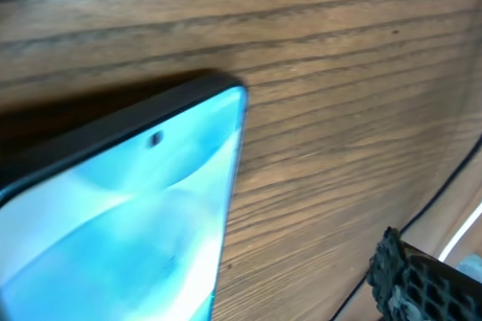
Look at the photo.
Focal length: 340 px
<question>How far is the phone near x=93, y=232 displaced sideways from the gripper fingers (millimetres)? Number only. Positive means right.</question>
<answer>-27</answer>
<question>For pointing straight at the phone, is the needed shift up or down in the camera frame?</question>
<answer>up</answer>
